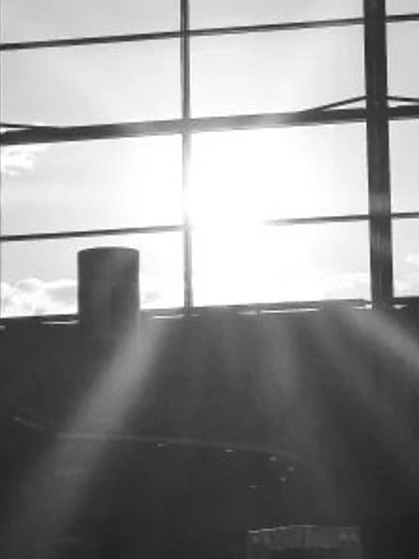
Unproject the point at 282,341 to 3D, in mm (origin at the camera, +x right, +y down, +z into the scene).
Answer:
(938, 793, 24118)

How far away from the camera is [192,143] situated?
2512cm

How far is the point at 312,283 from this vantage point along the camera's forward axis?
24.4 m

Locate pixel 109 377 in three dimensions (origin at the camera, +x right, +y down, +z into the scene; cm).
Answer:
(-126, 123, 2381)

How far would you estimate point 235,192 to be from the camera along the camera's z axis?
2456 cm

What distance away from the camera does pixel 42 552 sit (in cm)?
2448

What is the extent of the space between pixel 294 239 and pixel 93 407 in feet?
11.0

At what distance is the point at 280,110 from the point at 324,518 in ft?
17.5

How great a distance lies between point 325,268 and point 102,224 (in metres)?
2.96

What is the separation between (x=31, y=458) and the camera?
24.0 meters

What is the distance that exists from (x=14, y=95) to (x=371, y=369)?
622cm

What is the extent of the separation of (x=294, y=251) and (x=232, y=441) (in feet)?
8.48

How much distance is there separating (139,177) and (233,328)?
2.39m

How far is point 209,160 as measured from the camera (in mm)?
24929

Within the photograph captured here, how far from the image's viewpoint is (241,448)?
23308 mm

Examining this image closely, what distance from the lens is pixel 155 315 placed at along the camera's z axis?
80.9 feet

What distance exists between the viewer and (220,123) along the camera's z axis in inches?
986

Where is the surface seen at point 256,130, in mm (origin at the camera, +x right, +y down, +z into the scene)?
(620, -1947, 24932)
